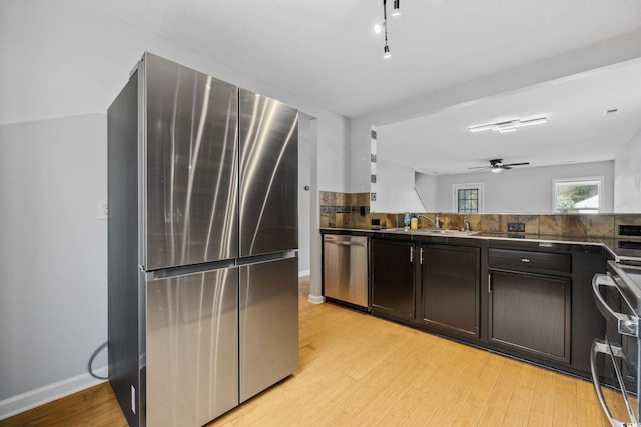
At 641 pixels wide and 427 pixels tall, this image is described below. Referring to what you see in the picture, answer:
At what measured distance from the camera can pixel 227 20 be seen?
197 cm

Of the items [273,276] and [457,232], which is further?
[457,232]

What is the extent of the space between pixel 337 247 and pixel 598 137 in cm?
488

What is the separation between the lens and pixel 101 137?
1.87 meters

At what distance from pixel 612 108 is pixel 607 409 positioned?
3.75 metres

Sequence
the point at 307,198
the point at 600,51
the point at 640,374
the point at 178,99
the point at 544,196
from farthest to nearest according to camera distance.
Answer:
the point at 544,196
the point at 307,198
the point at 600,51
the point at 178,99
the point at 640,374

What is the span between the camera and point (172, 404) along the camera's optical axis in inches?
52.0

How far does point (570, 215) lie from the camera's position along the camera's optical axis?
2504 millimetres

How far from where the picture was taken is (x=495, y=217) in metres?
2.96

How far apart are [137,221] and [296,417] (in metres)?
1.34

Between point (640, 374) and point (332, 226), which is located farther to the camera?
point (332, 226)

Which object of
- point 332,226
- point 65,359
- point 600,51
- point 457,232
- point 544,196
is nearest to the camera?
point 65,359

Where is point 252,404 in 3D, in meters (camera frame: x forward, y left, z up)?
(1.66, 0.40, -1.13)

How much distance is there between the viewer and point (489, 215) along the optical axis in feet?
9.89

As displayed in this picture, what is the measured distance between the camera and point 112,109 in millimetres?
1732

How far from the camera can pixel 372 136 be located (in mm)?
3795

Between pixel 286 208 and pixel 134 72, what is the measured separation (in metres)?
1.05

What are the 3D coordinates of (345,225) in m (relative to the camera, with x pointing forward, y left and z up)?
(3.94, -0.34, -0.17)

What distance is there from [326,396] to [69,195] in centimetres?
204

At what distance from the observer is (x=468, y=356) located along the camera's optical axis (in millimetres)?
2252

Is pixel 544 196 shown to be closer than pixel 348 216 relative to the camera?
No

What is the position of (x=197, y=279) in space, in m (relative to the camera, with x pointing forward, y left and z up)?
(1.40, 0.61, -0.33)

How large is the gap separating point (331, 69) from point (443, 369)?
8.86 feet
